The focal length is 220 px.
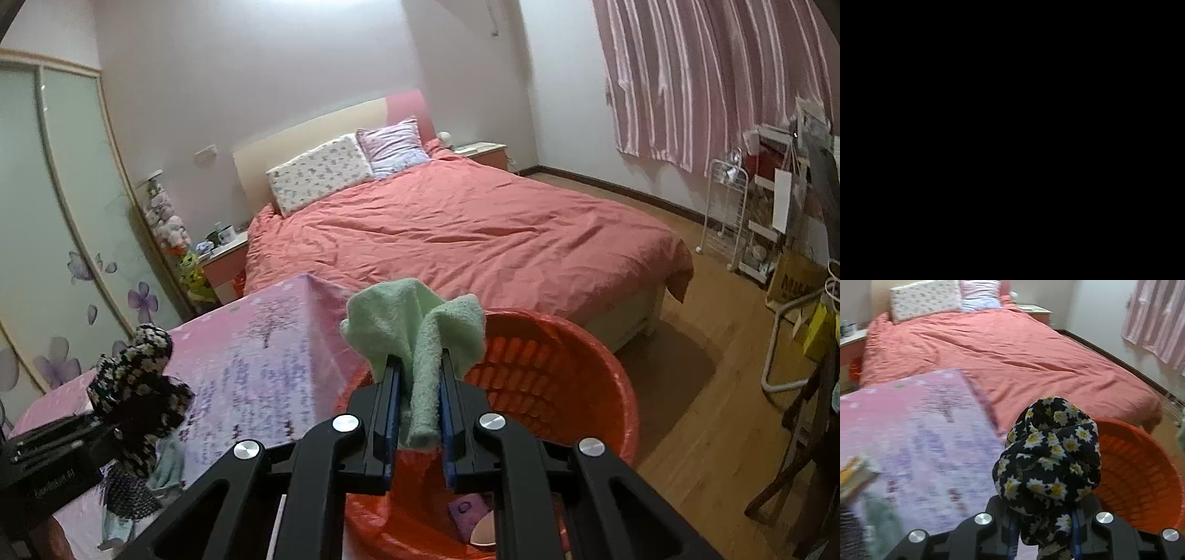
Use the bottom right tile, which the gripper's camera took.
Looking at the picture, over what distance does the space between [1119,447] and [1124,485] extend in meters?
0.099

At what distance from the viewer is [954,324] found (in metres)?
1.578

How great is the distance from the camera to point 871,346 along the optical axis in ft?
3.984

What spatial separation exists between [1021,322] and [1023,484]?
1.821 meters

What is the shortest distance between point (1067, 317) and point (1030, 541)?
3313 mm

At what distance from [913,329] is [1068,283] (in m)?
2.216

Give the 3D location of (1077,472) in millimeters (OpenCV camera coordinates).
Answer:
(26, 22, 85)

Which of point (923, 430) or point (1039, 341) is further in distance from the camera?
point (1039, 341)

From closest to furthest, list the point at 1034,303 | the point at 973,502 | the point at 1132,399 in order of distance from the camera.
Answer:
the point at 973,502, the point at 1132,399, the point at 1034,303

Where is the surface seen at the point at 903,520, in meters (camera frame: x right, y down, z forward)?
(-0.134, 0.116, 0.218)

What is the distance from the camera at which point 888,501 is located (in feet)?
0.760

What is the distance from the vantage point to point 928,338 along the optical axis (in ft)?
4.427

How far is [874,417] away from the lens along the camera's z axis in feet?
1.135

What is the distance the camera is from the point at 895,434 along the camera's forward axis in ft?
1.052

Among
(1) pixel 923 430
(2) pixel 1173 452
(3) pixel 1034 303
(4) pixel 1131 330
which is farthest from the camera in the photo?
(3) pixel 1034 303

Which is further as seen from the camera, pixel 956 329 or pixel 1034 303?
pixel 1034 303

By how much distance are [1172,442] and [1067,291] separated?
239.0 cm

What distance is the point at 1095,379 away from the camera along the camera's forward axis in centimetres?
104.0

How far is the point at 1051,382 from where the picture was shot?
989mm

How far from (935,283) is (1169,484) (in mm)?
2169

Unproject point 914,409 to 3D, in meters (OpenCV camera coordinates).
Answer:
(-0.179, -0.020, 0.371)

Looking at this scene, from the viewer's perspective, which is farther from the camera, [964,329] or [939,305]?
[939,305]

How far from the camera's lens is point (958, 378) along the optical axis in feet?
1.508
